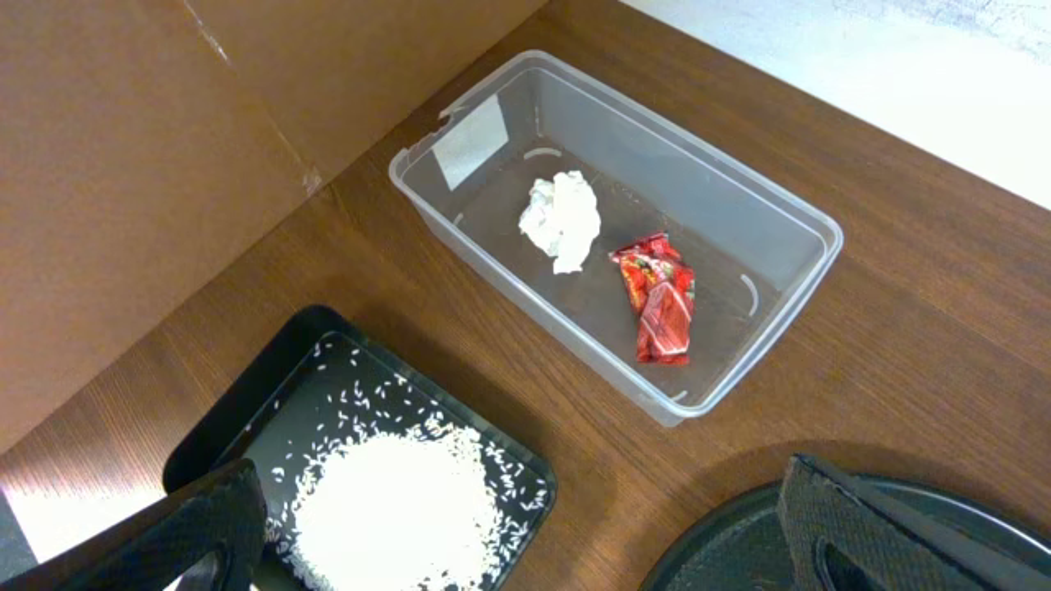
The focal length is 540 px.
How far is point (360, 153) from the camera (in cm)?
57.7
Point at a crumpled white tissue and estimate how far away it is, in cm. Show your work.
Position in the image: (560, 217)
Edge pixels: (544, 252), (582, 175)
Size in the image = sqrt((582 - 544)^2 + (252 - 175)^2) = 86 px
Real size: about 7.8 cm
Distance = focal length * real size / size in the image = 540 * 7.8 / 86 = 49.0 cm
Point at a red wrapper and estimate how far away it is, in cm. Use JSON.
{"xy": [659, 296], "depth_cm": 43.4}
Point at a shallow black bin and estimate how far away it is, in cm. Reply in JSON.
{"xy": [270, 403], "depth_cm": 45.9}
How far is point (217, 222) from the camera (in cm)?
49.5
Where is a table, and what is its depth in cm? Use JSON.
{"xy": [920, 361], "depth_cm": 42.1}
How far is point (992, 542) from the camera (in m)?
0.35
